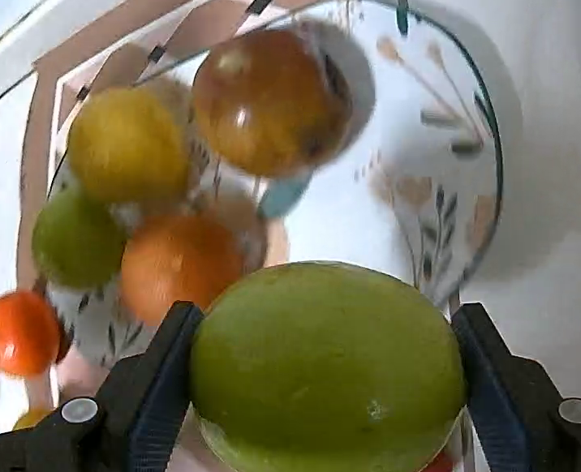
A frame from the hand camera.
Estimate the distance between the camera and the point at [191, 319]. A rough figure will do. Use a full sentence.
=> The depth of the point at [191, 319] is 0.11 m.
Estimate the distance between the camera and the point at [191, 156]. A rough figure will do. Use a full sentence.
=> The depth of the point at [191, 156] is 0.26 m.
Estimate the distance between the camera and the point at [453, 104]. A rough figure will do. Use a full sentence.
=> The depth of the point at [453, 104] is 0.18 m.
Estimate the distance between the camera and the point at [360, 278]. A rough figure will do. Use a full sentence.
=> The depth of the point at [360, 278] is 0.10 m.
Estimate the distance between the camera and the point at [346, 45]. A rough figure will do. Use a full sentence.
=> The depth of the point at [346, 45] is 0.21 m.
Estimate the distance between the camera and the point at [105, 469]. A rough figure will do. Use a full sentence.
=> The depth of the point at [105, 469] is 0.07 m.
